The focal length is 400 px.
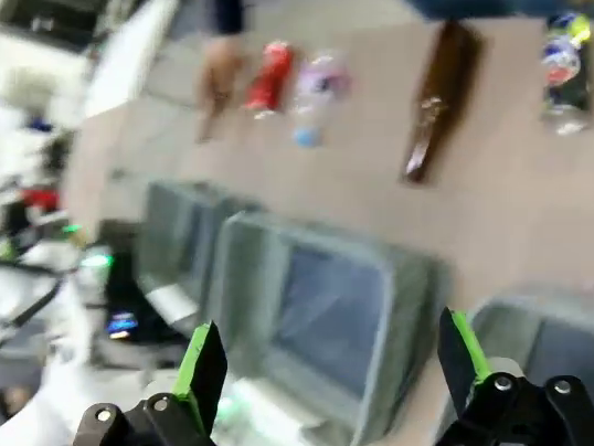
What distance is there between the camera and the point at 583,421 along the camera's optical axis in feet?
0.22

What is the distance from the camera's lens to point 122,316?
2.07 meters

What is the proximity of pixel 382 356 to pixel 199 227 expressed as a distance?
56.1cm

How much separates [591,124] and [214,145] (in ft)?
2.33

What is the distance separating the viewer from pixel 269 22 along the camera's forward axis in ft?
7.47

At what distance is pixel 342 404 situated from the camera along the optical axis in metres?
0.47

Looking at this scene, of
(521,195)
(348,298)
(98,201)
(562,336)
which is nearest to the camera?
(562,336)

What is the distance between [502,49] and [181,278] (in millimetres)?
733

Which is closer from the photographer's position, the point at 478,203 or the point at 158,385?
the point at 478,203

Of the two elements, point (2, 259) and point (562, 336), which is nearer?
point (562, 336)

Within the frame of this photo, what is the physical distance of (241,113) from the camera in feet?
2.57

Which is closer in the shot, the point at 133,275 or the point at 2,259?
the point at 2,259

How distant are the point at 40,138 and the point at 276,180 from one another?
1579 mm

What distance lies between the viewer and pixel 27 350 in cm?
401.3

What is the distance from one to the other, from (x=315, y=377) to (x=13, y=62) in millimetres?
5736

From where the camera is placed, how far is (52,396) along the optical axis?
24.85 inches

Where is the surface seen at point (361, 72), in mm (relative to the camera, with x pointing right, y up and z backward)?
(92, 219, -552)

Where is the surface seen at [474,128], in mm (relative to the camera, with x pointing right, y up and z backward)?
(196, 106, -409)

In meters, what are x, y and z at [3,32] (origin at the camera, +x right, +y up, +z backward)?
(-3.924, 2.540, -3.895)

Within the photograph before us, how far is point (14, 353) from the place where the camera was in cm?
387.9

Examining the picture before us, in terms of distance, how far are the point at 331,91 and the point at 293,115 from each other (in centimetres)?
9.3

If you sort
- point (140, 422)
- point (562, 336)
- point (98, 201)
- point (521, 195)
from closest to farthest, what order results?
point (140, 422) → point (562, 336) → point (521, 195) → point (98, 201)

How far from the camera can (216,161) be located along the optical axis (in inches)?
32.28
